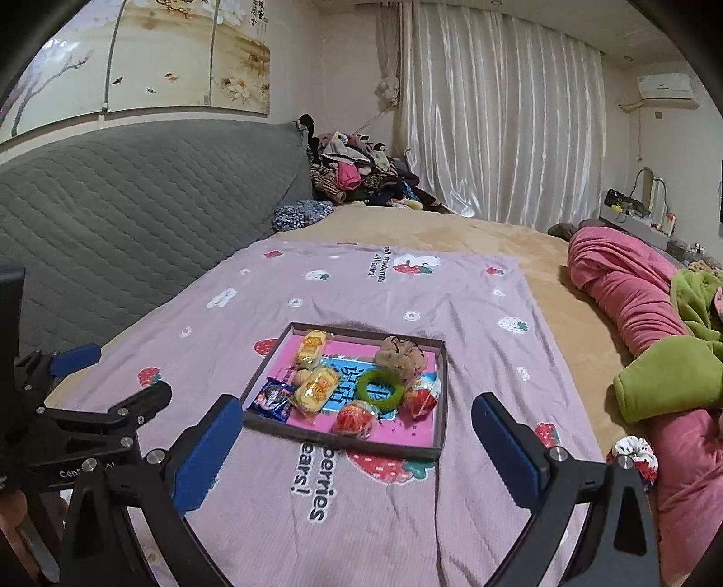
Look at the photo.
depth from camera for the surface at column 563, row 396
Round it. 0.39m or so.
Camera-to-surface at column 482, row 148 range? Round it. Roughly 1.97m.
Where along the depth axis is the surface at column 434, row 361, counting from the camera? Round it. 0.49m, roughly.
